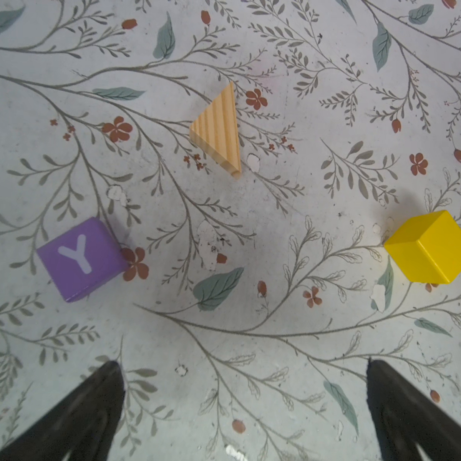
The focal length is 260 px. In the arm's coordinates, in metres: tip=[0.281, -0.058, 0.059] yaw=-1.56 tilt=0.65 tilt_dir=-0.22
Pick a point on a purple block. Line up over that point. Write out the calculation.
Purple block: pixel (83, 260)
Going straight down, the gripper lands at: (228, 339)
Error right in the image ≈ -0.075 m
Error up in the image ≈ 0.043 m
Image right, in the arm's axes = (cos(yaw), sin(yaw)) = (cos(-1.56), sin(-1.56)) = (0.011, -1.000)
Image up, in the arm's axes = (-sin(yaw), cos(yaw)) = (1.000, 0.011)
Move = error right × image right + error up × image up = -0.075 × (0.011, -1.000) + 0.043 × (1.000, 0.011) = (0.042, 0.075) m
Goal = tip + move = (0.281, -0.058) + (0.042, 0.075) = (0.323, 0.017) m
Distance to move = √(0.042² + 0.075²) = 0.086 m
Lined up already (within 0.02 m)? 0.086 ≥ 0.02, so no
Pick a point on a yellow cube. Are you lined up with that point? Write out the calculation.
Yellow cube: pixel (429, 247)
Going straight down, the gripper lands at: (228, 339)
Error right in the image ≈ 0.114 m
Error up in the image ≈ 0.049 m
Image right, in the arm's axes = (cos(yaw), sin(yaw)) = (cos(-1.56), sin(-1.56)) = (0.011, -1.000)
Image up, in the arm's axes = (-sin(yaw), cos(yaw)) = (1.000, 0.011)
Move = error right × image right + error up × image up = 0.114 × (0.011, -1.000) + 0.049 × (1.000, 0.011) = (0.050, -0.113) m
Goal = tip + move = (0.281, -0.058) + (0.050, -0.113) = (0.331, -0.171) m
Distance to move = √(0.050² + (-0.113)²) = 0.124 m
Lined up (within 0.02 m)? 0.124 ≥ 0.02, so no
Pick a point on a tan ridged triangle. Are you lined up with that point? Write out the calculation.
Tan ridged triangle: pixel (214, 130)
Going straight down, the gripper lands at: (228, 339)
Error right in the image ≈ -0.011 m
Error up in the image ≈ 0.113 m
Image right, in the arm's axes = (cos(yaw), sin(yaw)) = (cos(-1.56), sin(-1.56)) = (0.011, -1.000)
Image up, in the arm's axes = (-sin(yaw), cos(yaw)) = (1.000, 0.011)
Move = error right × image right + error up × image up = -0.011 × (0.011, -1.000) + 0.113 × (1.000, 0.011) = (0.113, 0.012) m
Goal = tip + move = (0.281, -0.058) + (0.113, 0.012) = (0.394, -0.046) m
Distance to move = √(0.113² + 0.012²) = 0.114 m
Lined up (within 0.02 m)? 0.114 ≥ 0.02, so no
